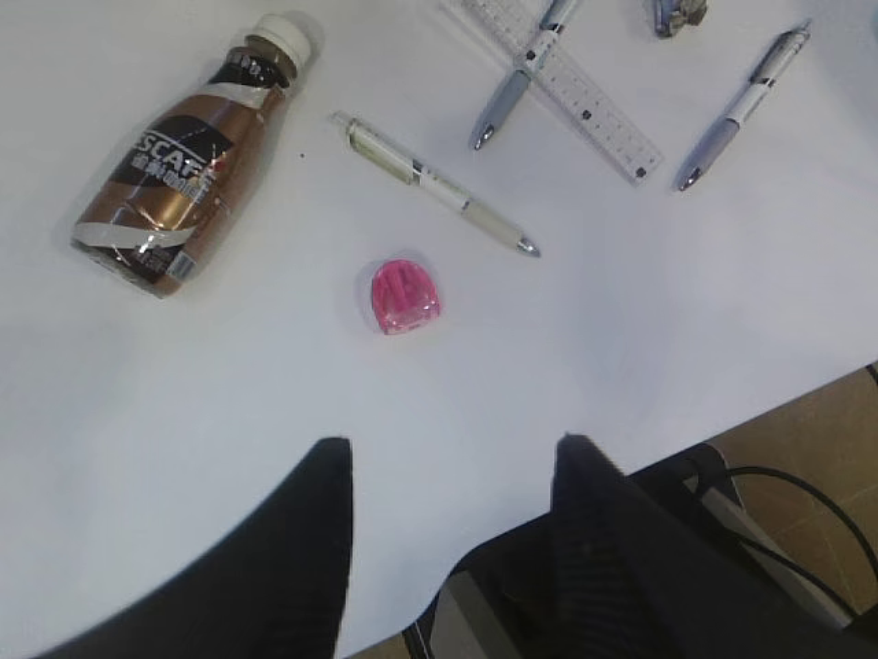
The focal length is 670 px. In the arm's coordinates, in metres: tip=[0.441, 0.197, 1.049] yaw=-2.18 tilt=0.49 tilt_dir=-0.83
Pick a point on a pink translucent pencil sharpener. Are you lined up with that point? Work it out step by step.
Pink translucent pencil sharpener: at (406, 305)
Where the gripper would land: (391, 414)
Error right in the image: about 0.007 m
Error up in the image: about 0.062 m
Image right, in the arm's axes = (cos(yaw), sin(yaw)) = (cos(-2.18), sin(-2.18)) = (-0.572, -0.820)
Image up, in the arm's axes = (-sin(yaw), cos(yaw)) = (0.820, -0.572)
Move = error right * image right + error up * image up = 0.007 * (-0.572, -0.820) + 0.062 * (0.820, -0.572) = (0.047, -0.041) m
Target = tip + move = (0.441, 0.197) + (0.047, -0.041) = (0.488, 0.156) m
Distance to move = sqrt(0.047^2 + (-0.041)^2) = 0.062 m
Lined up (within 0.02 m)? 0.062 >= 0.02, so no
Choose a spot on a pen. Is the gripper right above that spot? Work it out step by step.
Pen: at (376, 147)
Where the gripper would land: (391, 414)
Error right in the image: about -0.011 m
Error up in the image: about 0.158 m
Image right, in the arm's axes = (cos(yaw), sin(yaw)) = (cos(-2.18), sin(-2.18)) = (-0.572, -0.820)
Image up, in the arm's axes = (-sin(yaw), cos(yaw)) = (0.820, -0.572)
Move = error right * image right + error up * image up = -0.011 * (-0.572, -0.820) + 0.158 * (0.820, -0.572) = (0.136, -0.081) m
Target = tip + move = (0.441, 0.197) + (0.136, -0.081) = (0.577, 0.116) m
Distance to move = sqrt(0.136^2 + (-0.081)^2) = 0.158 m
Lined up (within 0.02 m)? 0.158 >= 0.02, so no
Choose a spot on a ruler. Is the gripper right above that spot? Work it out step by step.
Ruler: at (511, 26)
Where the gripper would land: (391, 414)
Error right in the image: about 0.071 m
Error up in the image: about 0.240 m
Image right, in the arm's axes = (cos(yaw), sin(yaw)) = (cos(-2.18), sin(-2.18)) = (-0.572, -0.820)
Image up, in the arm's axes = (-sin(yaw), cos(yaw)) = (0.820, -0.572)
Move = error right * image right + error up * image up = 0.071 * (-0.572, -0.820) + 0.240 * (0.820, -0.572) = (0.156, -0.195) m
Target = tip + move = (0.441, 0.197) + (0.156, -0.195) = (0.597, 0.002) m
Distance to move = sqrt(0.156^2 + (-0.195)^2) = 0.250 m
Lined up (within 0.02 m)? 0.250 >= 0.02, so no
